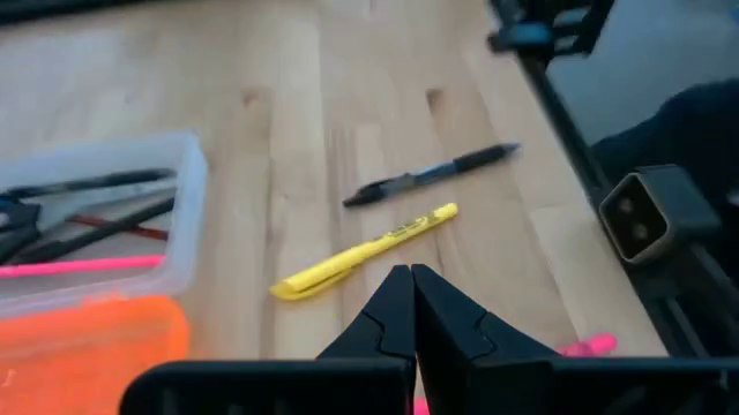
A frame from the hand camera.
**Knock the black pen @ (381, 189) into the scissors @ (58, 201): which way does the scissors @ (58, 201) go on camera, right or left?
A) right B) left**
B) left

**If the robot visits the black pen @ (381, 189) first and then the scissors @ (58, 201), which way does it travel between them, left or right?
A) left B) right**
A) left

